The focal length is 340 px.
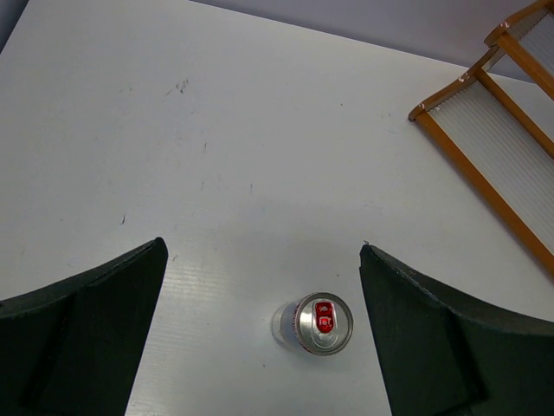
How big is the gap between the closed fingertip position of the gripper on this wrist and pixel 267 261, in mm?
283

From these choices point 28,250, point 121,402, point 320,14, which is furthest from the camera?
point 320,14

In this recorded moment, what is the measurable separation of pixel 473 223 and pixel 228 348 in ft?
1.290

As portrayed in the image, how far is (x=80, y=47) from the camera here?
49.0 cm

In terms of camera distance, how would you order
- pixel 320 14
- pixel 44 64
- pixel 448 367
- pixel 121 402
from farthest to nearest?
pixel 320 14, pixel 44 64, pixel 121 402, pixel 448 367

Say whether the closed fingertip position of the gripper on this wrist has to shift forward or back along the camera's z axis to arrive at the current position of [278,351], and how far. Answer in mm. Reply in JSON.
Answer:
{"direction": "forward", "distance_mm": 245}

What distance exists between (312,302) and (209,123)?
30.7 cm

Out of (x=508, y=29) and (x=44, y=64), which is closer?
(x=508, y=29)

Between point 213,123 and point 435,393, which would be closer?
point 435,393

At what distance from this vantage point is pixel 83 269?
1.274ft

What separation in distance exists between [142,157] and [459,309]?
0.439 m

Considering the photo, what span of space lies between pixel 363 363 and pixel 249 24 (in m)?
0.536

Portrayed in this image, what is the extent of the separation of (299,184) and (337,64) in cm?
23.4

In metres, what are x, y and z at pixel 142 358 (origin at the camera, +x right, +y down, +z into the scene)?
(-0.146, 0.162, 0.368)

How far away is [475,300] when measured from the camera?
8.8 cm

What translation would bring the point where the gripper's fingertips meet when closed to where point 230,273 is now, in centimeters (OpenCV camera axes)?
(-4.9, 6.0, 26.7)

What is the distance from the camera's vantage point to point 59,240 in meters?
0.394

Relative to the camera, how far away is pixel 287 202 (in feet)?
1.512

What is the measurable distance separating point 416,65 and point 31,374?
668 millimetres

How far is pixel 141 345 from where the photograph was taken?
12.5cm

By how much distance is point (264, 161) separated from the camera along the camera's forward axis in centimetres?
47.6

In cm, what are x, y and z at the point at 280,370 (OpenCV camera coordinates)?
(0.6, 18.4, 38.8)

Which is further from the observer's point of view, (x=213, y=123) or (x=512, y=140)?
(x=512, y=140)

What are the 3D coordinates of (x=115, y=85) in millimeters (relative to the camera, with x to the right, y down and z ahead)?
(-228, -177, 478)

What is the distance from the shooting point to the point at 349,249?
45.3 cm

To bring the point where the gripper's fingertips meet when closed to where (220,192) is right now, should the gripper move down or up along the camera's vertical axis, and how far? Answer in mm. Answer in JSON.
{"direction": "up", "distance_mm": 41}

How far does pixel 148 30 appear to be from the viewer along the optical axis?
520 mm
